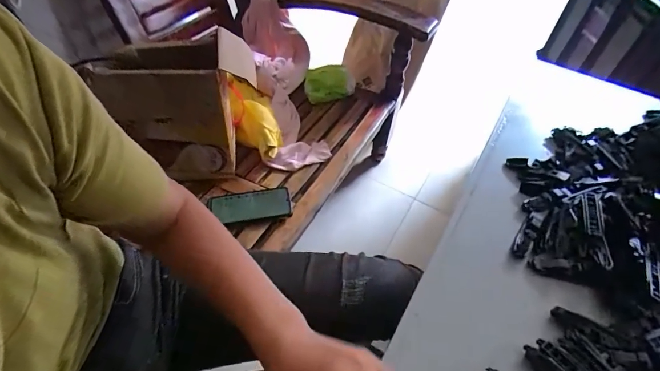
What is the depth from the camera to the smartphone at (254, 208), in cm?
76.0
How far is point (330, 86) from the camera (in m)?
0.992
